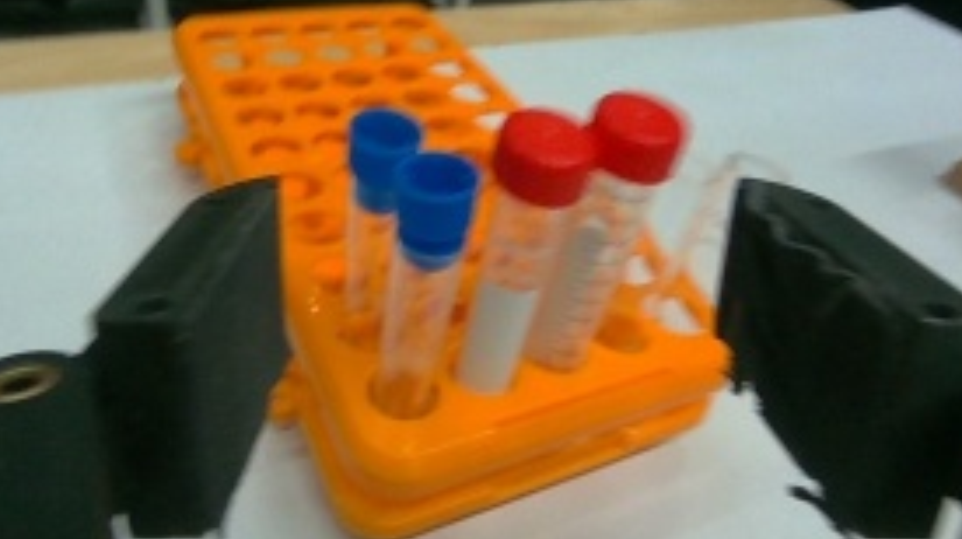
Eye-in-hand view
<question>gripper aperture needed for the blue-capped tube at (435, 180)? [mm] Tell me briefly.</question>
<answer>The blue-capped tube at (435, 180): about 14 mm.</answer>
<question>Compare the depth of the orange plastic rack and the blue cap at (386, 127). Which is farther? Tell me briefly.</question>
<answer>Looks like the orange plastic rack.</answer>
